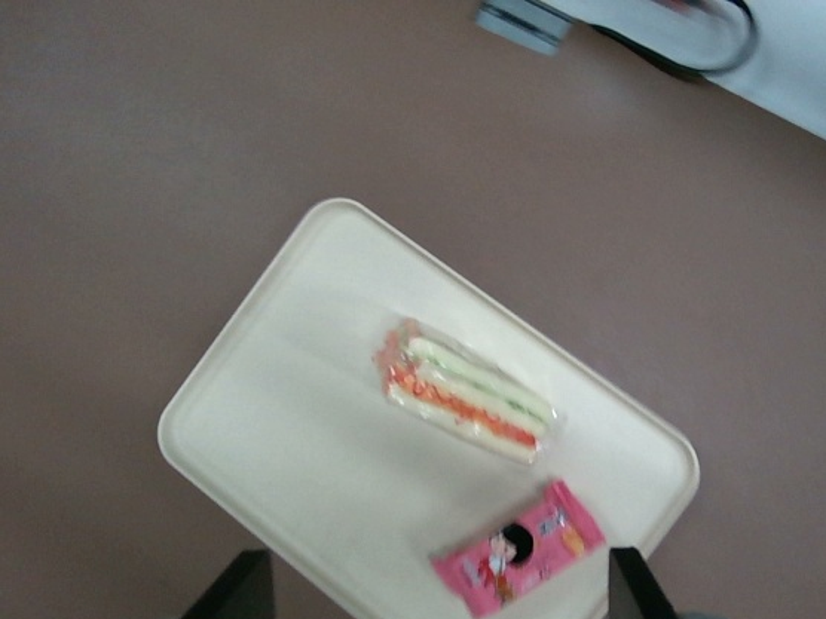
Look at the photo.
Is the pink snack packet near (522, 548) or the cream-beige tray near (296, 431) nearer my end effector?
pink snack packet
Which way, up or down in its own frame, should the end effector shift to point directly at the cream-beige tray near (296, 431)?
down
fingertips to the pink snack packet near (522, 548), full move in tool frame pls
right by 3.8 cm; down by 11.9 cm; forward by 24.8 cm
